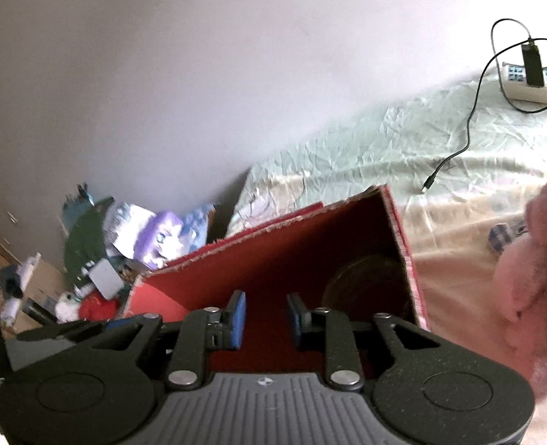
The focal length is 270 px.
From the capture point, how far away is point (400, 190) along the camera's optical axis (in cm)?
35.0

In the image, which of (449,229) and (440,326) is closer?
(440,326)

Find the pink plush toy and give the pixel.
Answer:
(526, 285)

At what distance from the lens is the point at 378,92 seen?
48.8 cm

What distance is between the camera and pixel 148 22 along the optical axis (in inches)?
16.88

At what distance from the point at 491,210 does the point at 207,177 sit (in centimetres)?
64.8

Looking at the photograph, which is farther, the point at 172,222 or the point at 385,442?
the point at 172,222

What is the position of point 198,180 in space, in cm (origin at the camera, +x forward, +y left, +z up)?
(73.4, 20.5, 11.5)

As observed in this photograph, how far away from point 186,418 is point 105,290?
2.023 feet

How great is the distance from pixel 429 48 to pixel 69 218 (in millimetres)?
1230

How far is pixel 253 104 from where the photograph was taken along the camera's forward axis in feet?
1.832

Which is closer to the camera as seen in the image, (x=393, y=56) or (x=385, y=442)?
(x=385, y=442)

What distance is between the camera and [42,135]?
2.193ft

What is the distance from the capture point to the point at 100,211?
640 millimetres

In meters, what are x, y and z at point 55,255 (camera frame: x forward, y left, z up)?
(1.277, 1.306, -0.191)

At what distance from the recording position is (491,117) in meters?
0.323

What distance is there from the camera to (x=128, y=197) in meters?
0.824

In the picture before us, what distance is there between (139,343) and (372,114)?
1.889ft
